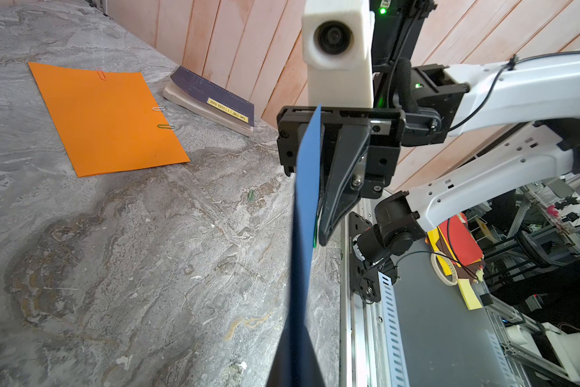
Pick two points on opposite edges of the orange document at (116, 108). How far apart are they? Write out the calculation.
Real size ≈ 16.4 cm
Endpoints: (58, 134), (151, 93)
Size in pixels = √((151 − 58)² + (134 − 93)²) = 102 px
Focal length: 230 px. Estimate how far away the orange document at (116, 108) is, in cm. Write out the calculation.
Distance from the camera = focal length × real size ÷ size in pixels = 230 × 16.4 ÷ 102 = 37.0 cm
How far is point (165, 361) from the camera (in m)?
0.237
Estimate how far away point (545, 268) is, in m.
1.749
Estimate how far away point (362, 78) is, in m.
0.148
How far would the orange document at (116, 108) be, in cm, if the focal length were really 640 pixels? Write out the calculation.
Distance from the camera = focal length × real size ÷ size in pixels = 640 × 16.4 ÷ 102 = 102.9 cm
